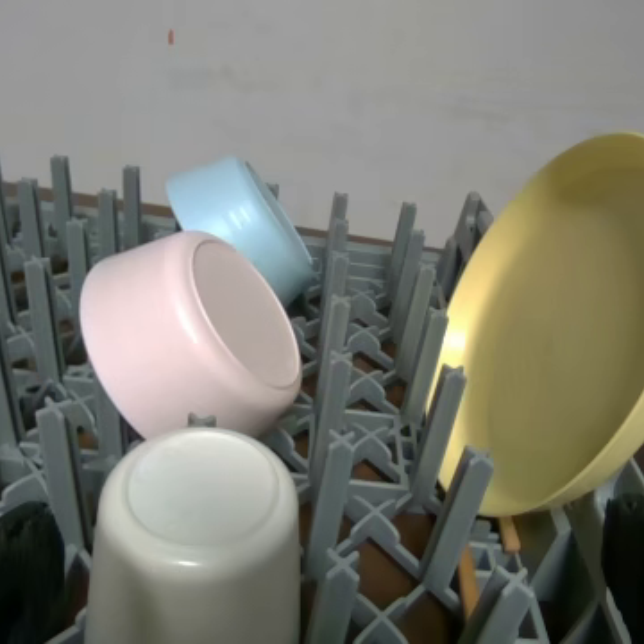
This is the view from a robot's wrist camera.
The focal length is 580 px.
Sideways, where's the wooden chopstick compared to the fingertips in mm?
right 66 millimetres

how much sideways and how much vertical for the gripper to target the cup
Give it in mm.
left 34 millimetres and down 49 millimetres

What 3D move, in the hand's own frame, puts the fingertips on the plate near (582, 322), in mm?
right 119 millimetres, down 46 millimetres and forward 171 millimetres

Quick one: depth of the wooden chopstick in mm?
263 millimetres

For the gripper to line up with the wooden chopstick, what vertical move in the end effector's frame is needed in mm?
down 146 millimetres

